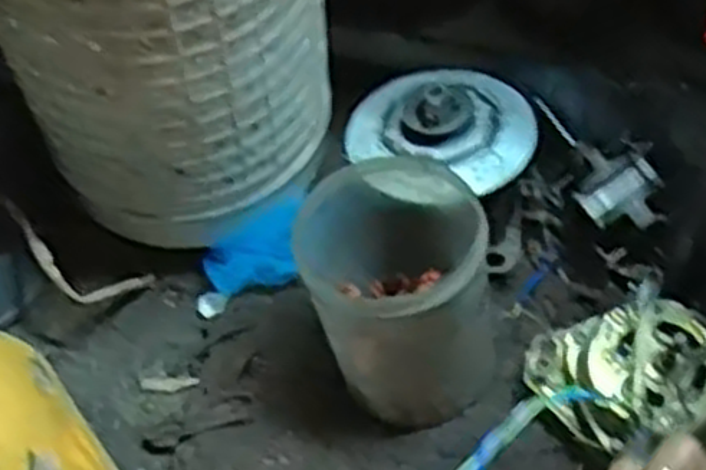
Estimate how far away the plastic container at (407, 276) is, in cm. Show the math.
Opposite edges: (396, 155), (396, 427)
Actual size ≈ 21.1 cm
Apparent size = 427 - 155 = 272 px
Focal length ≈ 1050 px
Depth = focal length × actual size / apparent size = 1050 × 21.1 / 272 = 81.5 cm
